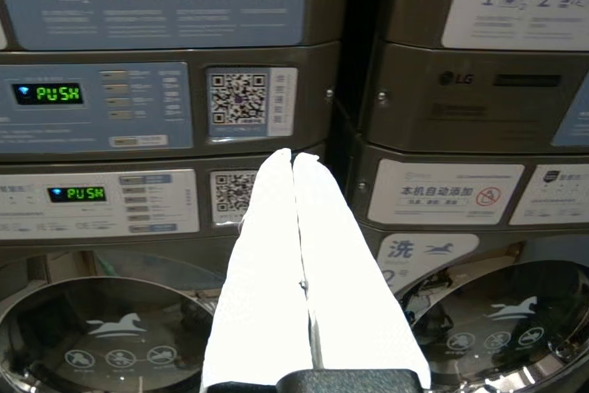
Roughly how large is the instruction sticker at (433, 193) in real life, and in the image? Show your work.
Physical size ≈ 19.2 cm
Opposite edges: (373, 191), (510, 196)
Apparent size = √((510 − 373)² + (196 − 191)²) = 137 px
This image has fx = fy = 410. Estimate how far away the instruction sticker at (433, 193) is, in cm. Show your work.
Depth = focal length × physical size ÷ apparent size = 410 × 19.2 ÷ 137 = 57.5 cm
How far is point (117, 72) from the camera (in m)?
0.428
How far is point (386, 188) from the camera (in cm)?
56.4
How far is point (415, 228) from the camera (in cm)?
60.3
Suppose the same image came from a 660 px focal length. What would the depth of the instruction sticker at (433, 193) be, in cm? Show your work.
Depth = focal length × physical size ÷ apparent size = 660 × 19.2 ÷ 137 = 92.5 cm
